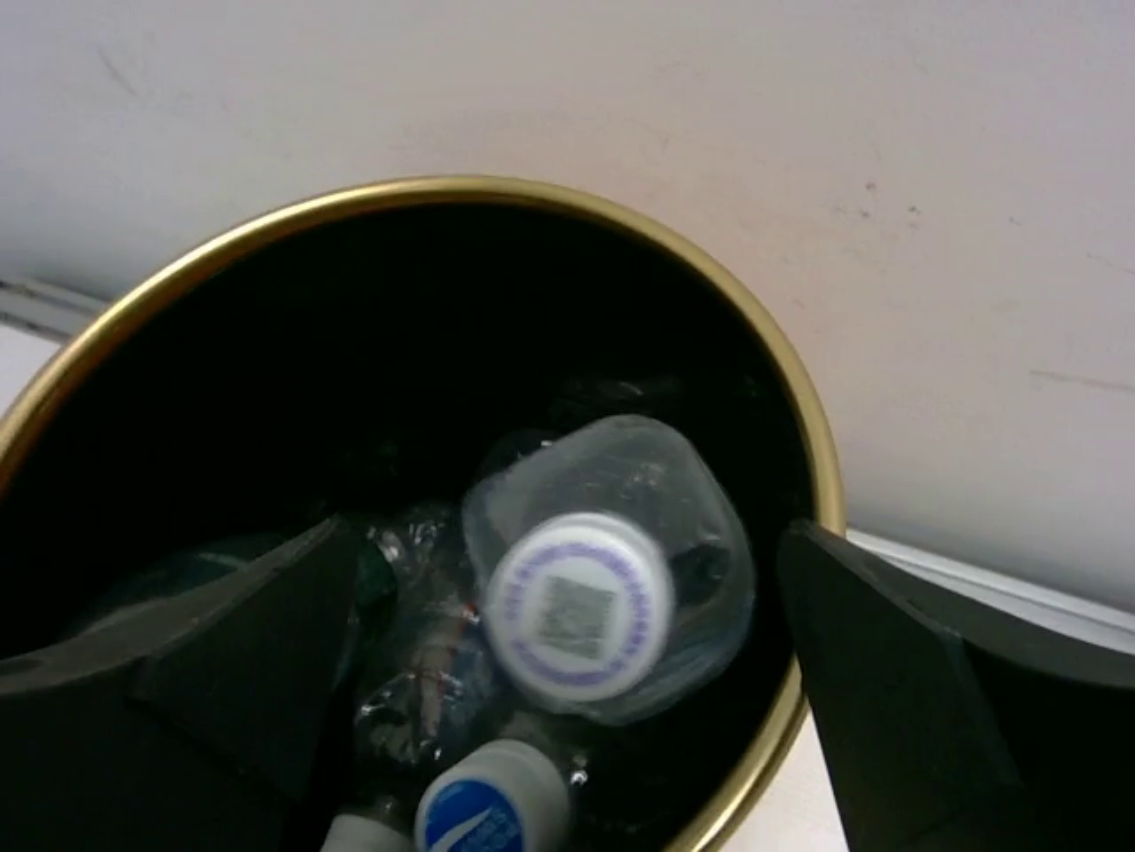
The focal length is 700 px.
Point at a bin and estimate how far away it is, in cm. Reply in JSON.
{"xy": [332, 355], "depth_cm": 26.9}
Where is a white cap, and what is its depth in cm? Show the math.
Position in the image: (580, 593)
Endpoints: (579, 513), (579, 702)
Size in the image = 702 − 513 = 189 px
Physical size ≈ 3.8 cm
Depth = focal length × physical size / size in the image = 700 × 3.8 / 189 = 14.1 cm
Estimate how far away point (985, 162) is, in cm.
25.8
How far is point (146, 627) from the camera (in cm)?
8.9
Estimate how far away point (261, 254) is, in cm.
23.2
